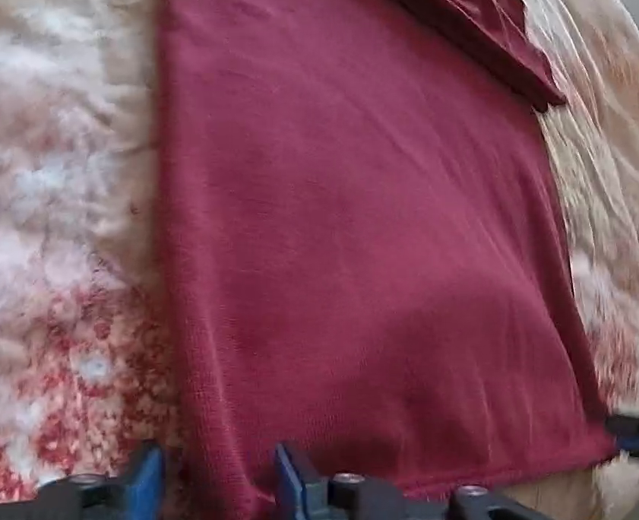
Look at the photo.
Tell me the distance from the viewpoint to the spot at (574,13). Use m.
0.808 m
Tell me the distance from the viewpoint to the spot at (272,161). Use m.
0.224 m
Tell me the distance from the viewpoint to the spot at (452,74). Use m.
0.393 m
